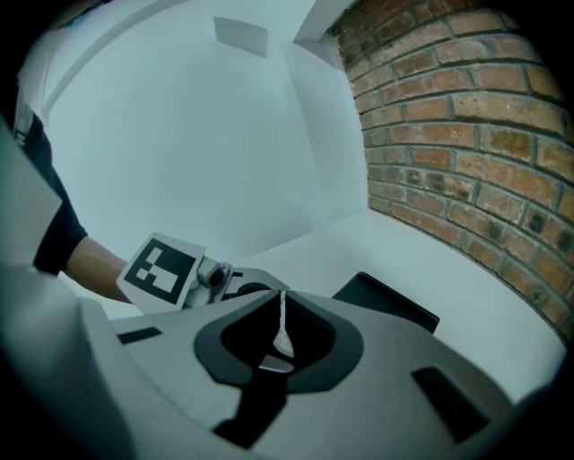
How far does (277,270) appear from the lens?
37.1cm

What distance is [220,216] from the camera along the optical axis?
0.417 m

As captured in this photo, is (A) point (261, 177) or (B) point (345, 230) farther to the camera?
(B) point (345, 230)

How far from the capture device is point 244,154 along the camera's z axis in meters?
0.358

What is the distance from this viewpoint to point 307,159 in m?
0.399

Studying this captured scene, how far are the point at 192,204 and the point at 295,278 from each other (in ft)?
1.274

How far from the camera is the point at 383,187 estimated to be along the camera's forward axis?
39.9 centimetres

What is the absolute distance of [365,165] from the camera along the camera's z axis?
17.12 inches

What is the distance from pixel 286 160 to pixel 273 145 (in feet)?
0.193

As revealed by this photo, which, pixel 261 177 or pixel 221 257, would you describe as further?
pixel 221 257

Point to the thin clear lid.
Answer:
(281, 326)

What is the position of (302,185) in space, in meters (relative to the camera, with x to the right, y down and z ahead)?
(0.050, -0.136, 0.429)

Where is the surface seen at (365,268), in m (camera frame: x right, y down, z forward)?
(0.184, 0.097, 0.287)

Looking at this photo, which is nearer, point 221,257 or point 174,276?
point 174,276

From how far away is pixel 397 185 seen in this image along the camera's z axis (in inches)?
13.41

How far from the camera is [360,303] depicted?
0.166 meters

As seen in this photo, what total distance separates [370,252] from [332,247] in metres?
0.108

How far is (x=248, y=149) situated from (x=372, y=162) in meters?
0.410
